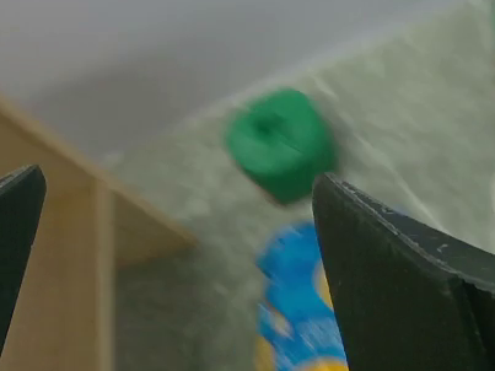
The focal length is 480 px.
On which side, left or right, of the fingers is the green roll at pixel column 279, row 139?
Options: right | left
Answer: right
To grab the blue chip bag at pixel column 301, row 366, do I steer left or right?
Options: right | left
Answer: right
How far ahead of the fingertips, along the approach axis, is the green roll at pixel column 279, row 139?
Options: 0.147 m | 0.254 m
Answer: 0.254 m
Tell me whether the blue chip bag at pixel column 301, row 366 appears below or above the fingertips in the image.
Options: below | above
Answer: below
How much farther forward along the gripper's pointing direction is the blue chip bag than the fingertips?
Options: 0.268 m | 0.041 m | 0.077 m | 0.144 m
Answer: 0.041 m
